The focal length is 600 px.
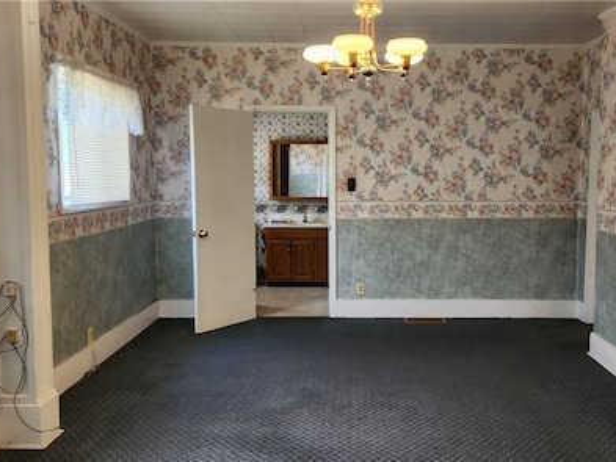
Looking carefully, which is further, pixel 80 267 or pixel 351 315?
pixel 351 315

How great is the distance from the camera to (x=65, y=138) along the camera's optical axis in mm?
3984

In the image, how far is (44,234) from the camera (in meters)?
3.07

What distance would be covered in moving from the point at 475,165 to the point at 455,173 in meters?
0.20

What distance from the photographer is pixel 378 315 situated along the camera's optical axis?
5711mm

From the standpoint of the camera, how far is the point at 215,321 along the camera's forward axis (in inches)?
211

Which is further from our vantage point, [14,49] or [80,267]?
[80,267]

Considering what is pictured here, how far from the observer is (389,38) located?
5.23 metres

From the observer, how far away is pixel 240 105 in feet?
18.4

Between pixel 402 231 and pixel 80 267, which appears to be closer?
pixel 80 267

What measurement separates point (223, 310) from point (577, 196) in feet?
11.3

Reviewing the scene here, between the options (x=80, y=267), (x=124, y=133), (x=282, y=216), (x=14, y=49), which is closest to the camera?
(x=14, y=49)

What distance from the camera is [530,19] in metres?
4.55

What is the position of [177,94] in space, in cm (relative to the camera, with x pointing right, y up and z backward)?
(-119, 126, -562)

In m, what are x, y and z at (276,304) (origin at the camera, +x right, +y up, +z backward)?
(-0.33, -0.78, -6.38)

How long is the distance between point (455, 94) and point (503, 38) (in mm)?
641

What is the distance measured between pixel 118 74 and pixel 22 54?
79.8 inches

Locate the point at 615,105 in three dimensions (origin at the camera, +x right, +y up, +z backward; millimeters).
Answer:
(2163, 883, -4063)

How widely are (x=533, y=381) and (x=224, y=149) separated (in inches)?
124

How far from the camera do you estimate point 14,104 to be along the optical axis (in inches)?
115

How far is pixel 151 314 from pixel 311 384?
223 centimetres

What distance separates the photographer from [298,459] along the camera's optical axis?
9.42ft

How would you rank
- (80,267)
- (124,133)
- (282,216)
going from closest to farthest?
1. (80,267)
2. (124,133)
3. (282,216)
